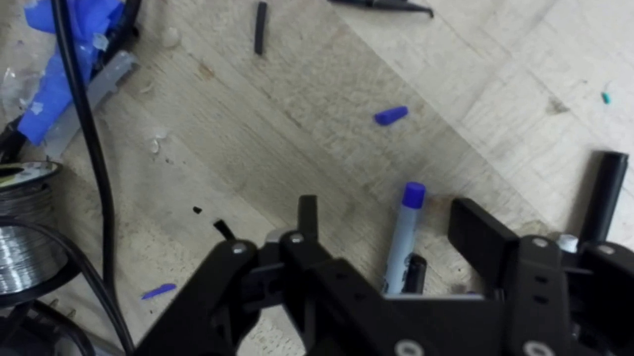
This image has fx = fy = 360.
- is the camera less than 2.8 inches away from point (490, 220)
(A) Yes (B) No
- B
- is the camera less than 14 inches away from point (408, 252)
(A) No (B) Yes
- B
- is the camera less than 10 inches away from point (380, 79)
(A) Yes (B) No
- A
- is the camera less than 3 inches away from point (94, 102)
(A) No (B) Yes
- A
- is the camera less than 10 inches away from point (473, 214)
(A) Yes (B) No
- A
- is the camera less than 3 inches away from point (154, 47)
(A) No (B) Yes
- A
